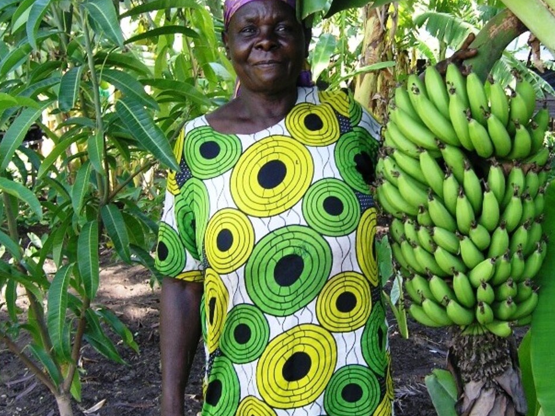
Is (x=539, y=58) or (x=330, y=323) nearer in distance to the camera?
(x=330, y=323)

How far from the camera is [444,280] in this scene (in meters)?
1.14

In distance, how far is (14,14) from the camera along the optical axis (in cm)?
168

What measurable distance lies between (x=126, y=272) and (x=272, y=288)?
436cm

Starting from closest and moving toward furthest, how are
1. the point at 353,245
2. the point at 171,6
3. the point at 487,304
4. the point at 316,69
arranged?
the point at 487,304, the point at 353,245, the point at 171,6, the point at 316,69

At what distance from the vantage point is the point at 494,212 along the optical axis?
3.52ft

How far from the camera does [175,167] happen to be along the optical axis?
157 cm

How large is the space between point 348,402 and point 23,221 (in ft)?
14.1

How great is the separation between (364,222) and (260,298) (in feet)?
0.92

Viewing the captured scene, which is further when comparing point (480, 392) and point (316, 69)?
point (316, 69)

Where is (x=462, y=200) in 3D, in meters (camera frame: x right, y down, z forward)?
(0.30, -0.01, 1.08)

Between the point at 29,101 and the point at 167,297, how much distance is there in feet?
1.82

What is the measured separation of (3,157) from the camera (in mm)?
1725

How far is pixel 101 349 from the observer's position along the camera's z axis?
2.28 meters

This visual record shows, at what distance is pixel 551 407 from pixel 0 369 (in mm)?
3515

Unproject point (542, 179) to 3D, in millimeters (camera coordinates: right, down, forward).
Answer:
(461, -49, 1145)

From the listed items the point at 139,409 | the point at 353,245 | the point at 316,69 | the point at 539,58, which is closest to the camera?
the point at 353,245

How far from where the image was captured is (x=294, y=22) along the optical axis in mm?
1465

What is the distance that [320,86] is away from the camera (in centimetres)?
203

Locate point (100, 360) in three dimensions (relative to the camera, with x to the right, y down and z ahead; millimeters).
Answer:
(-1031, 895, 4117)

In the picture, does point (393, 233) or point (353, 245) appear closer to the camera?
point (393, 233)

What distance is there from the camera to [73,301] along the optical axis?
6.82ft

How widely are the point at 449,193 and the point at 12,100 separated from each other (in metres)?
1.03
